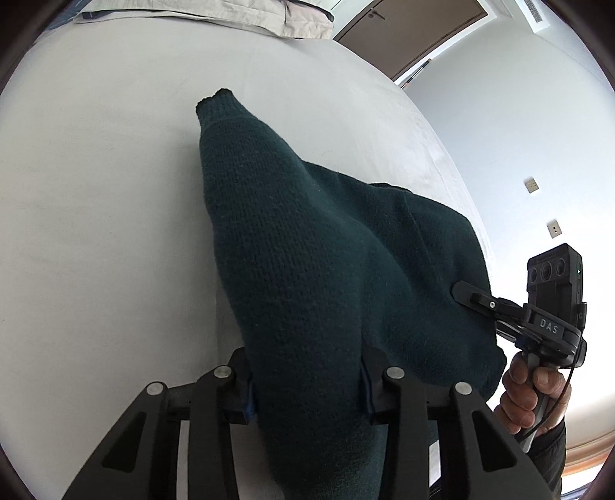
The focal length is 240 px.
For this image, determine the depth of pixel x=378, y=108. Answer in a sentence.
By my estimate, pixel x=378, y=108 is 50.7 centimetres from the camera.
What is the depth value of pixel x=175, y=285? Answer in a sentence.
From the viewpoint of this photo, pixel x=175, y=285 is 12.3 centimetres away.
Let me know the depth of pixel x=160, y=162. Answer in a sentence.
From the viewpoint of this photo, pixel x=160, y=162 is 14.1 centimetres away.
